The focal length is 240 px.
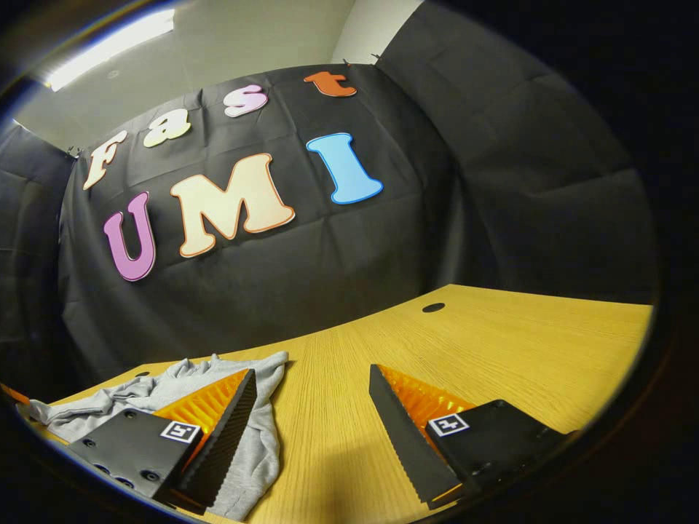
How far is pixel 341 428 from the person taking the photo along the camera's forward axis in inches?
7.49

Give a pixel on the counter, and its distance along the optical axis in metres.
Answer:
(499, 342), 0.274 metres

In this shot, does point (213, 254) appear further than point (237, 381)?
Yes

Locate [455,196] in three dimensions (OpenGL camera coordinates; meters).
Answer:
(0.402, 0.270, -0.779)

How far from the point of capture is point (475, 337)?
322mm

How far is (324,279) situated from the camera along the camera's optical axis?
26.54 inches

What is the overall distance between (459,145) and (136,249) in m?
1.271

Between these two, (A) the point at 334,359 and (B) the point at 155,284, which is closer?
(A) the point at 334,359

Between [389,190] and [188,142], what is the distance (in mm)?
787

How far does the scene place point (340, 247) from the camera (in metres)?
0.687

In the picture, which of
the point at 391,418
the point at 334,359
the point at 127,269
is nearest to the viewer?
the point at 391,418

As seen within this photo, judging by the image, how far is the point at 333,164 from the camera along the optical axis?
0.711 m

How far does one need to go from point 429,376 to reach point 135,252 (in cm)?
92.2

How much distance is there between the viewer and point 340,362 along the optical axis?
1.249 feet

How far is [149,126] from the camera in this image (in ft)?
1.958

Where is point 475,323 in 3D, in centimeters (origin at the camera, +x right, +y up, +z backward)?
(23.6, -12.3, -37.3)

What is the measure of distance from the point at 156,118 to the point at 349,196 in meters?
1.053

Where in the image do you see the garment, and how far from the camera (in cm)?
[164,389], 30.1 cm

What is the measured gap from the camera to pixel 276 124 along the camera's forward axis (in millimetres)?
710
